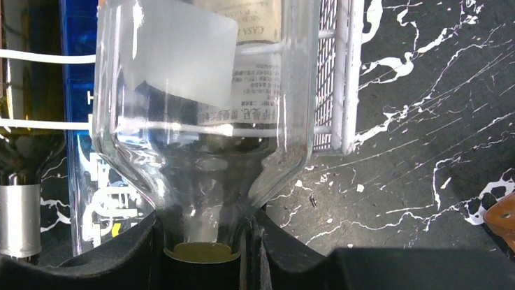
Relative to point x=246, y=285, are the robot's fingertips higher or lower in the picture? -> higher
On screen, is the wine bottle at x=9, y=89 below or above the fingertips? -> above
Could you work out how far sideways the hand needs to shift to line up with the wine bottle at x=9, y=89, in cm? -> left: 14.1 centimeters
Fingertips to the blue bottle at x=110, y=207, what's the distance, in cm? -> 8.7 centimeters
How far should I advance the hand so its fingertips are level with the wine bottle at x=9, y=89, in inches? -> 3.8 inches
